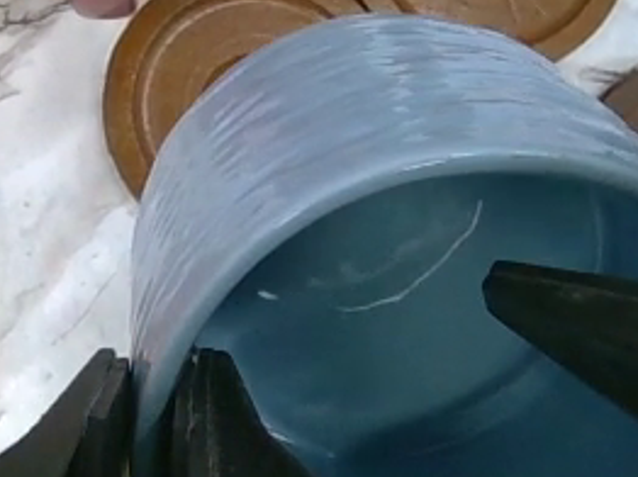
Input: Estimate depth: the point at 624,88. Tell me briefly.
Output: 37.6 centimetres from the camera.
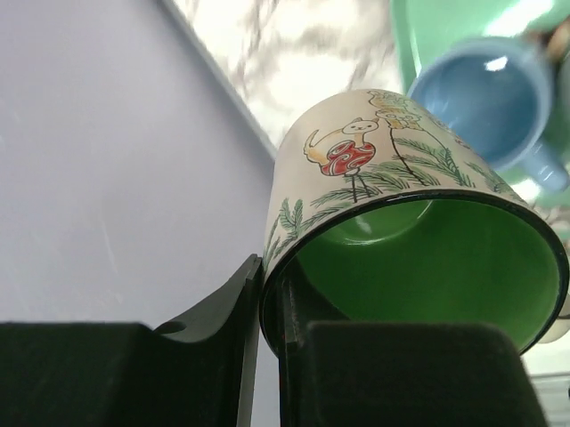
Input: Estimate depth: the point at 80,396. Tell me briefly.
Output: 2.9 centimetres from the camera.
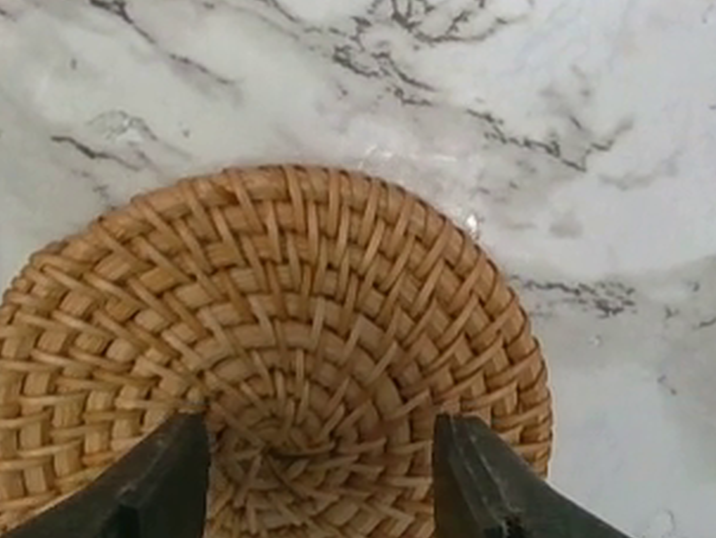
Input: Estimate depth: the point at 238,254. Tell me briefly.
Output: 15.2 centimetres from the camera.
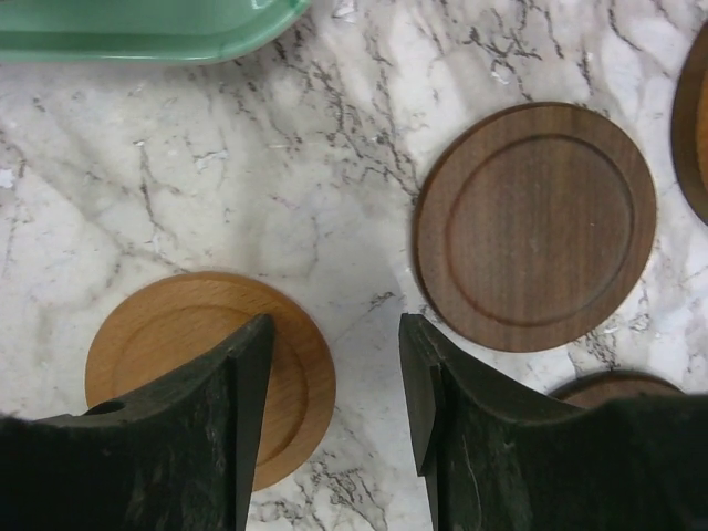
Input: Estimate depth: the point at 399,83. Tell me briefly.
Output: 14.3 centimetres from the camera.
